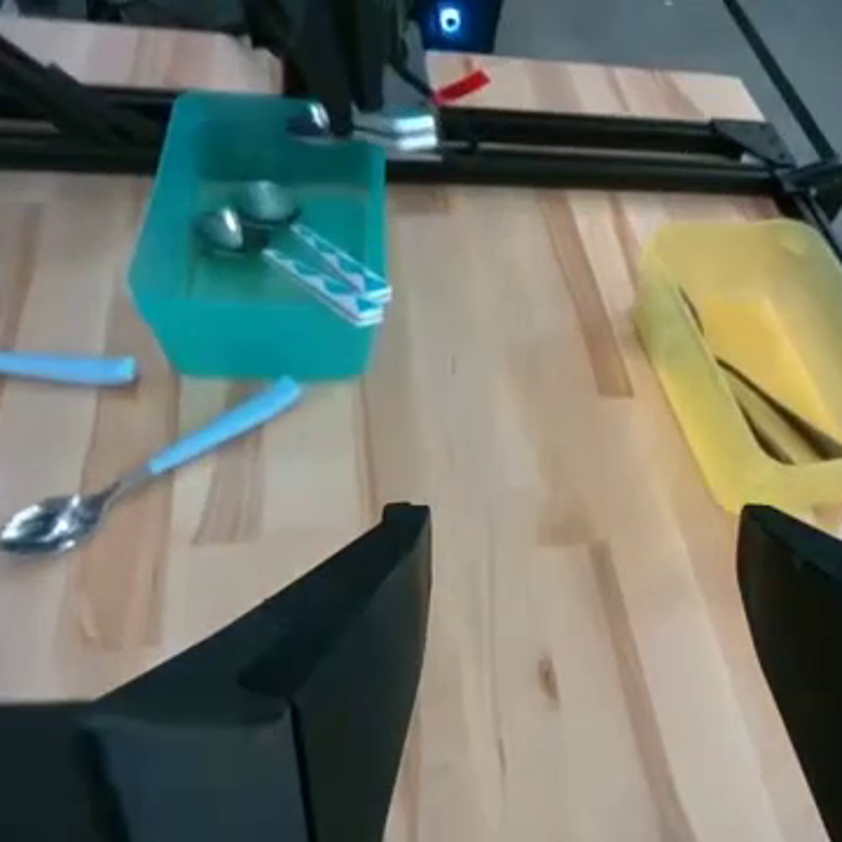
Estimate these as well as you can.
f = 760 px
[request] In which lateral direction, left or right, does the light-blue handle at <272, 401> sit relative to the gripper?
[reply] left
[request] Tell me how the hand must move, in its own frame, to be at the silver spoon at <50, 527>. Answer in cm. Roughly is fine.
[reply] left by 23 cm, then down by 12 cm, then forward by 21 cm
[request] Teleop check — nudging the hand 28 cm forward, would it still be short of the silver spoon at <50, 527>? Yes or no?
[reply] no
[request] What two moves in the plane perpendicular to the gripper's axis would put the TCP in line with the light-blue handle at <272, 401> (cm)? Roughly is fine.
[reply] left by 15 cm, then down by 8 cm
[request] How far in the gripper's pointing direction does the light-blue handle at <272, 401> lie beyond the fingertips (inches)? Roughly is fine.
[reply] 12 in
